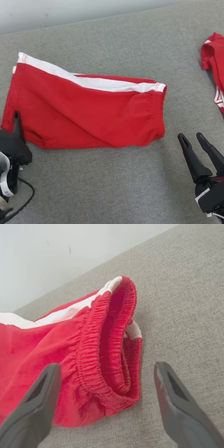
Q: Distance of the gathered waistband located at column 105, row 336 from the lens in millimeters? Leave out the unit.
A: 190
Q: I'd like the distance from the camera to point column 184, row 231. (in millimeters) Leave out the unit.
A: 344
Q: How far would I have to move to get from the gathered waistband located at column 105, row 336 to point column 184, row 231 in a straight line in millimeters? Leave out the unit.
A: 237
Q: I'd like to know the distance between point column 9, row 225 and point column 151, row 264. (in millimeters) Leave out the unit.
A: 364
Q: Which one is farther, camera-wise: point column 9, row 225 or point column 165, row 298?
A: point column 9, row 225
